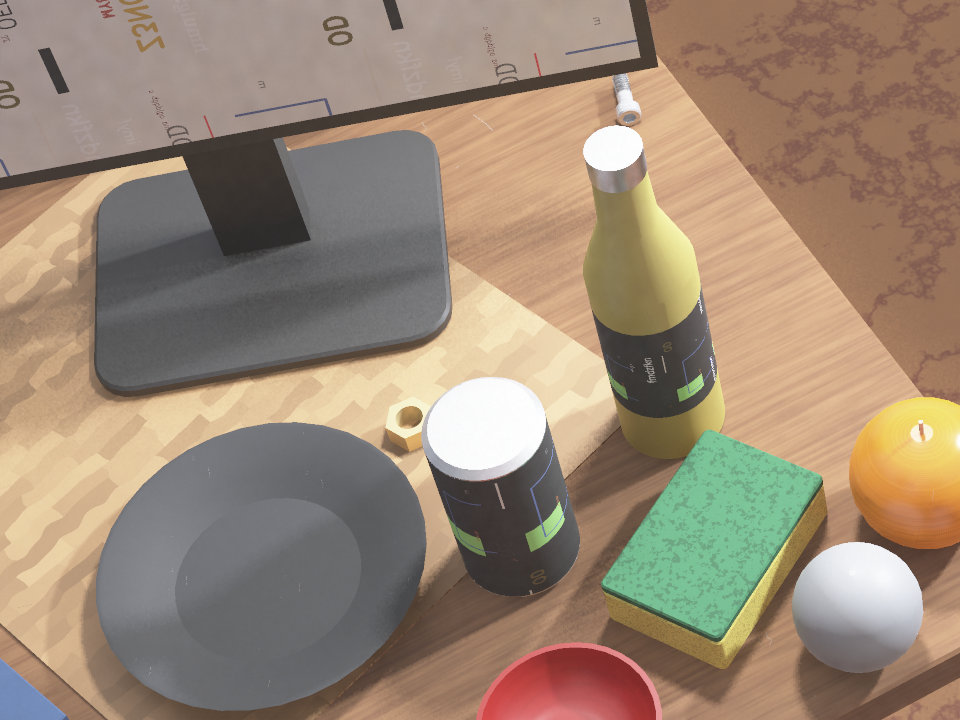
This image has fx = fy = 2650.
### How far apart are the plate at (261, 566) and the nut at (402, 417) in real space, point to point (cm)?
12cm

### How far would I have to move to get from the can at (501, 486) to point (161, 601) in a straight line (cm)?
24cm

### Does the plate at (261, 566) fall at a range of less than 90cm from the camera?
no

